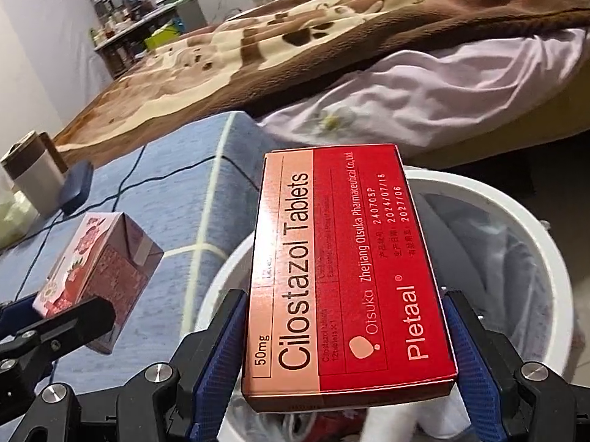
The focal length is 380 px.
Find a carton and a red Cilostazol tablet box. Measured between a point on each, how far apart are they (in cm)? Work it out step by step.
Carton: at (100, 277), depth ≈ 15.6 cm
Red Cilostazol tablet box: at (347, 277), depth ≈ 11.8 cm
Gap in the image plane ≈ 12.1 cm
Depth gap = 15.6 − 11.8 = 3.8 cm
Straight-line distance = √(gap in the image plane² + depth gap²) = √(12.1² + 3.8²) = 12.7 cm
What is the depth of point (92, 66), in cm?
205.0
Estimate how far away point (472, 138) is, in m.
0.636
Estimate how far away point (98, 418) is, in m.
0.062
